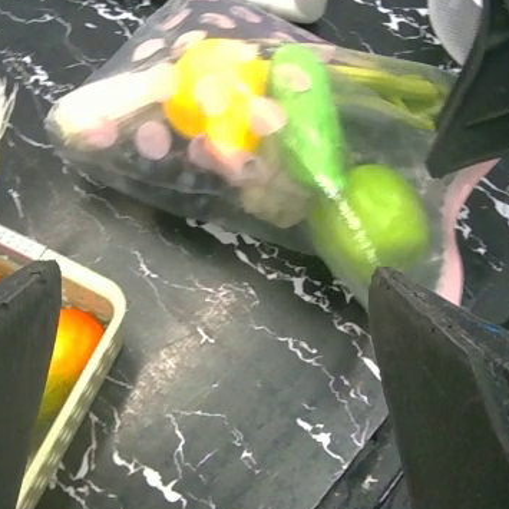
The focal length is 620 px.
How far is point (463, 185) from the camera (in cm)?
40.4
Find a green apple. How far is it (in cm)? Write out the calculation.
Location: (369, 225)
Edges: (314, 241), (422, 203)
Size in the image = sqrt((422 - 314)^2 + (241 - 203)^2) = 114 px
Actual size: about 7.0 cm
Depth = focal length * actual size / size in the image = 620 * 7.0 / 114 = 38.1 cm
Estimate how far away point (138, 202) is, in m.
0.498
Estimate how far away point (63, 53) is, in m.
0.562
